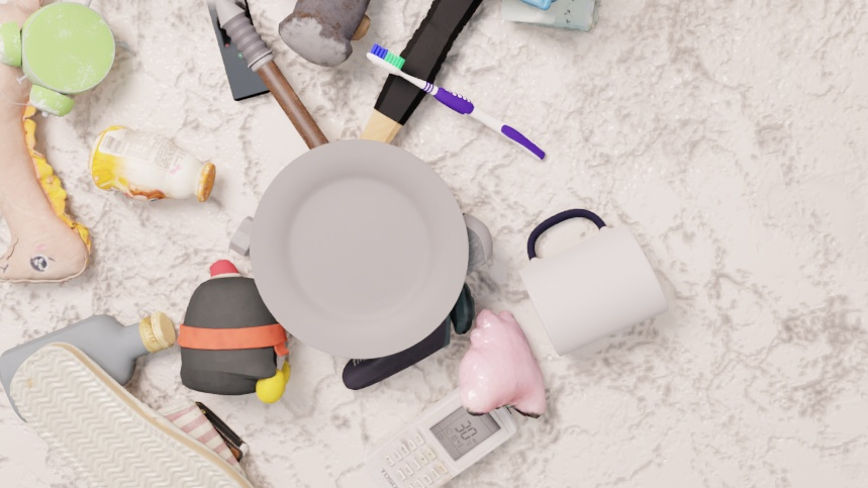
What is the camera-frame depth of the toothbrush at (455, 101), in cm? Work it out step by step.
Edge pixels: (370, 49), (544, 159)
True span across the line of sight ≈ 17.5 cm
Span in pixels = √((544 - 370)² + (159 - 49)²) = 206 px
Focal length ≈ 930 px
Distance from the camera = focal length · true span / span in pixels = 930 · 17.5 / 206 = 79.0 cm
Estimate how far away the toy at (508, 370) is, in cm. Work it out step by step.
Edge pixels: (487, 309), (487, 412)
True span across the line of sight ≈ 8.9 cm
Span in pixels = 412 - 309 = 103 px
Distance from the camera = focal length · true span / span in pixels = 930 · 8.9 / 103 = 80.4 cm
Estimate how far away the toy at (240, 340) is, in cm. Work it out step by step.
Edge pixels: (228, 260), (228, 395)
True span across the line of sight ≈ 11.9 cm
Span in pixels = 395 - 260 = 135 px
Distance from the camera = focal length · true span / span in pixels = 930 · 11.9 / 135 = 82.0 cm
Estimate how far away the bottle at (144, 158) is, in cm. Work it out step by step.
Edge pixels: (90, 153), (214, 183)
True span across the line of sight ≈ 11.4 cm
Span in pixels = √((214 - 90)² + (183 - 153)²) = 128 px
Distance from the camera = focal length · true span / span in pixels = 930 · 11.4 / 128 = 82.8 cm
